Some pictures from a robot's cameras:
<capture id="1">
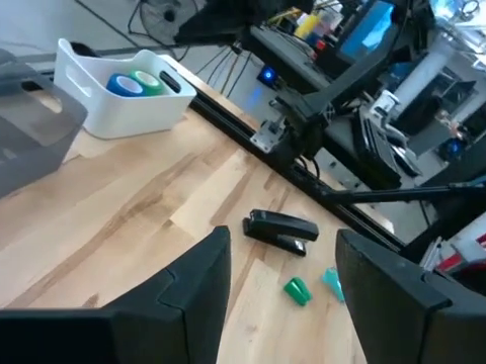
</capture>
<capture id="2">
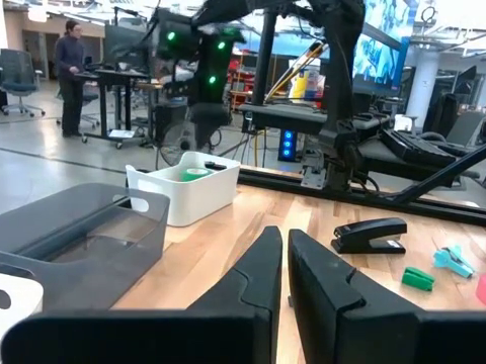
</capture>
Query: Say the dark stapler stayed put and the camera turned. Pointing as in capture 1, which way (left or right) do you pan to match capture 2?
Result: left
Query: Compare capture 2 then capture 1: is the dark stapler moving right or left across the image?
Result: left
